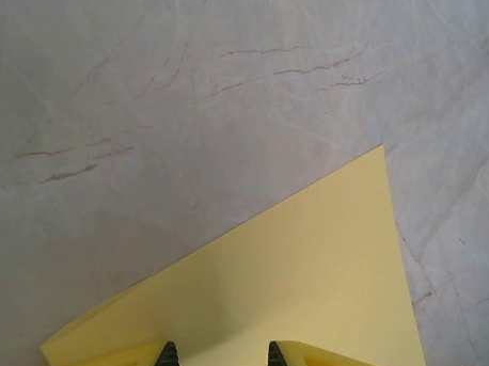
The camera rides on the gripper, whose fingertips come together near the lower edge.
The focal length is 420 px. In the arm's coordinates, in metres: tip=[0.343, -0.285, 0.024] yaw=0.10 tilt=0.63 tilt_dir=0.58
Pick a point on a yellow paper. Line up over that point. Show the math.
Yellow paper: pixel (311, 272)
Going straight down, the gripper lands at: (205, 351)
Offset right in the image ≈ 0.033 m
Offset up in the image ≈ 0.014 m
Image right, in the arm's axes = (cos(yaw), sin(yaw)) = (cos(0.10), sin(0.10)) = (0.995, 0.100)
Image up, in the arm's axes = (-sin(yaw), cos(yaw)) = (-0.100, 0.995)
Move = offset right × image right + offset up × image up = 0.033 × (0.995, 0.100) + 0.014 × (-0.100, 0.995) = (0.031, 0.017) m
Target = tip + move = (0.343, -0.285) + (0.031, 0.017) = (0.374, -0.268) m
Length of the move = √(0.031² + 0.017²) = 0.035 m
Lined up already (within 0.02 m)? 0.035 ≥ 0.02, so no
